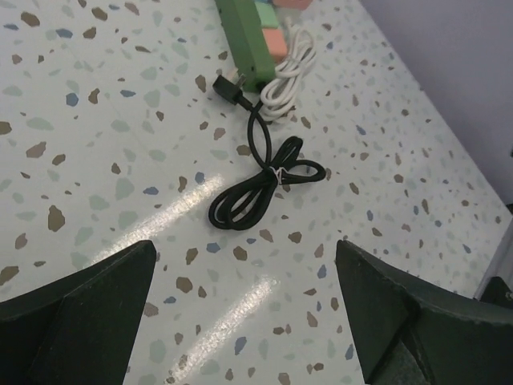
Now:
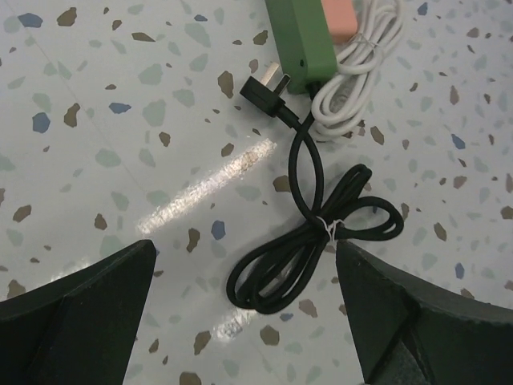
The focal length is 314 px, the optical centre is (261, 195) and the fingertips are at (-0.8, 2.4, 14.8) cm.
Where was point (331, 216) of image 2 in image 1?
[277, 166]
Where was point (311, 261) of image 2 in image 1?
[266, 197]
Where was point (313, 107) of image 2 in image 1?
[261, 96]
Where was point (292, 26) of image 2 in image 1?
[245, 45]
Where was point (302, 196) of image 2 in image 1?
[257, 152]
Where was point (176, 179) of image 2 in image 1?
[169, 142]
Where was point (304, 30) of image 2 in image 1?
[253, 48]
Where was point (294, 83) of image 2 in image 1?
[248, 83]
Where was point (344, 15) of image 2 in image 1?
[278, 43]
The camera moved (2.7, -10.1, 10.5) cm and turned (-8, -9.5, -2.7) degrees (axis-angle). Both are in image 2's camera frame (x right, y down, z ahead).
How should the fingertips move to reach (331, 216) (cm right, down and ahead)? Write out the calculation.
Same point in image 1: (277, 166)
Lens distortion: small
Without the rotation = (277, 166) rotated by (8, 9.5, 2.7) degrees = (334, 122)
Parallax in y = 122 - 216 = -94 px
Pixels from centre = 122 - 195 = -73 px
Depth = (focal length * move down - pixels from centre * move ahead) / parallax = (314 * (-10.1) - (-73) * 10.5) / (-94) = (-3171.4 - (-766.5)) / (-94) = -2404.9 / (-94) = 25.6 cm
Right of the camera = (x - centre x) * depth / focal length = (331 - 261) * 25.6 / 314 = 5.7 cm
Down from the camera = (y - centre y) * depth / focal length = (216 - 195) * 25.6 / 314 = 1.7 cm
Offset = (right, down, depth) - fingertips = (5.7, 1.7, 25.6) - (-0.8, 2.4, 14.8) = (6.5, -0.7, 10.8) cm
Between the fingers? no
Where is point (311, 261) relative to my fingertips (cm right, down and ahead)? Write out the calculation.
Same point in image 1: (266, 197)
Lens distortion: small
Without the rotation = (266, 197) rotated by (8, 9.5, 2.7) degrees = (320, 154)
Parallax in y = 154 - 261 = -107 px
Pixels from centre = 154 - 195 = -41 px
Depth = (focal length * move down - pixels from centre * move ahead) / parallax = (314 * (-10.1) - (-41) * 10.5) / (-107) = (-3171.4 - (-430.5)) / (-107) = -2740.9 / (-107) = 25.6 cm
Right of the camera = (x - centre x) * depth / focal length = (311 - 261) * 25.6 / 314 = 4.1 cm
Down from the camera = (y - centre y) * depth / focal length = (261 - 195) * 25.6 / 314 = 5.4 cm
Offset = (right, down, depth) - fingertips = (4.1, 5.4, 25.6) - (-0.8, 2.4, 14.8) = (4.9, 3.0, 10.8) cm
Between the fingers? no
